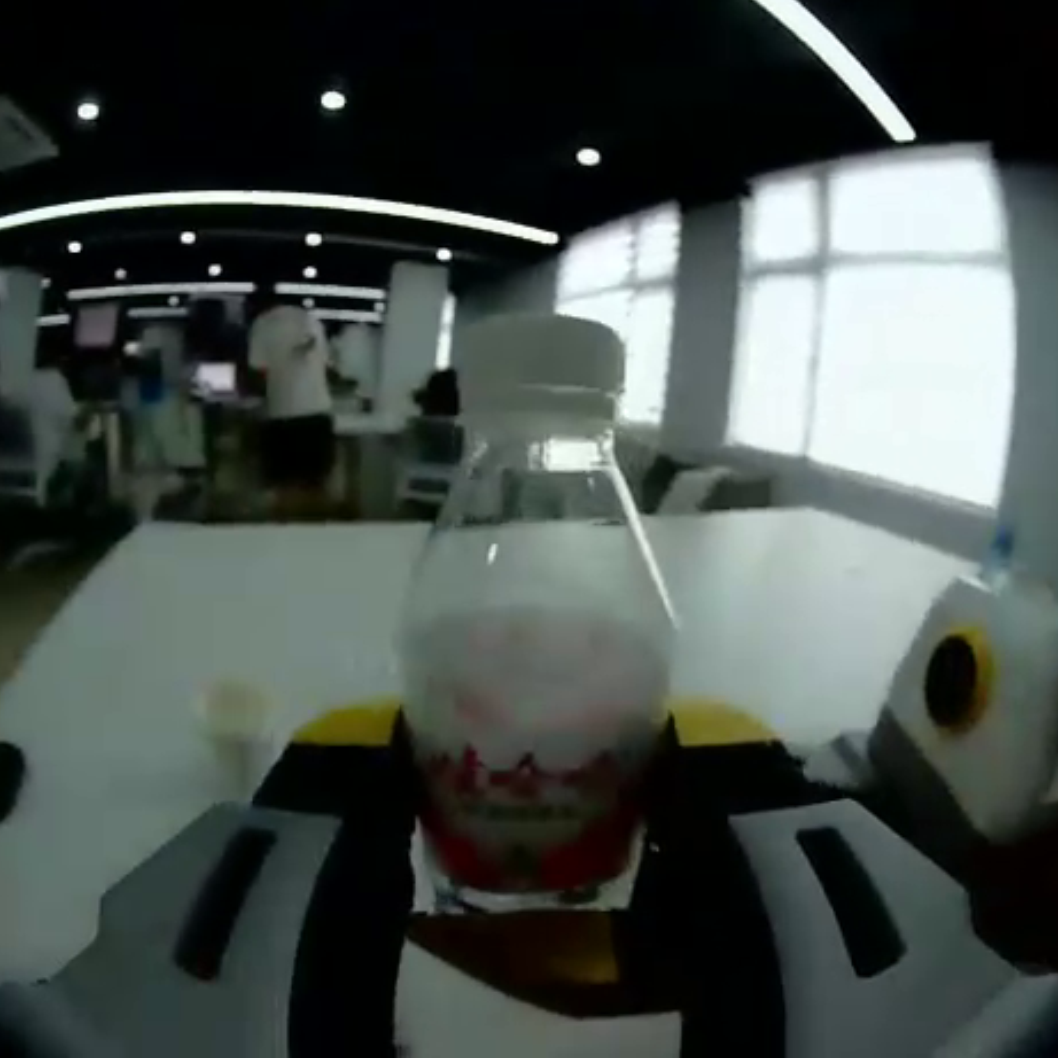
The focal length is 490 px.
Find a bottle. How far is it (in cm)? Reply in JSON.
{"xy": [538, 627], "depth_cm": 7.7}
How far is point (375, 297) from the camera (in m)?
5.337
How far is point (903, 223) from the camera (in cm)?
160.7
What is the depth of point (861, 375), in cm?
199.6
